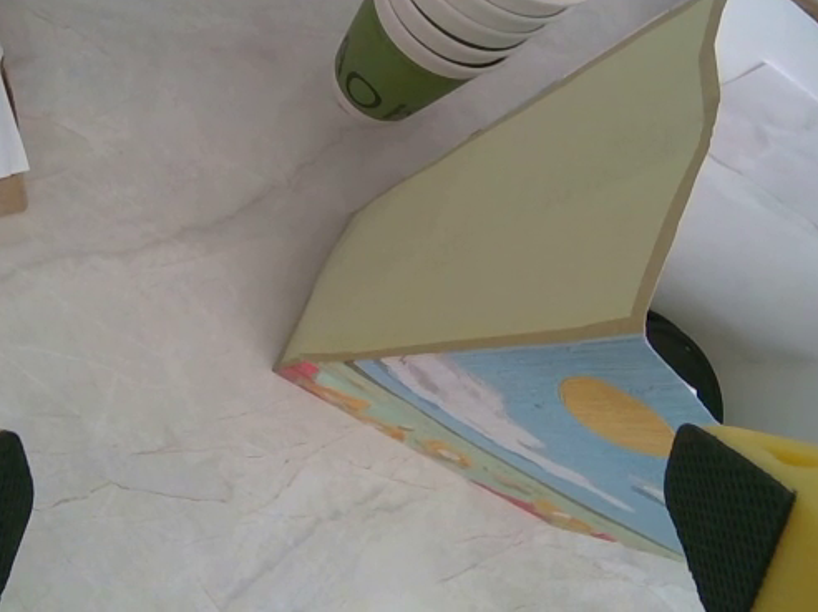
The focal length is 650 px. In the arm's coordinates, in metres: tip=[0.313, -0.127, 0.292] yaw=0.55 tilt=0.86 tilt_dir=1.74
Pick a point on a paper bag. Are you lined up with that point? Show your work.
Paper bag: at (535, 231)
Going straight down, the gripper lands at: (136, 444)
Offset right in the image ≈ 0.083 m
Offset up in the image ≈ 0.059 m
Image right, in the arm's axes = (cos(yaw), sin(yaw)) = (cos(0.55), sin(0.55)) = (0.853, 0.523)
Image up, in the arm's axes = (-sin(yaw), cos(yaw)) = (-0.523, 0.853)
Move = offset right × image right + offset up × image up = 0.083 × (0.853, 0.523) + 0.059 × (-0.523, 0.853) = (0.040, 0.094) m
Target = tip + move = (0.313, -0.127) + (0.040, 0.094) = (0.353, -0.033) m
Distance to move = √(0.040² + 0.094²) = 0.102 m
Lined up (within 0.02 m)? 0.102 ≥ 0.02, so no
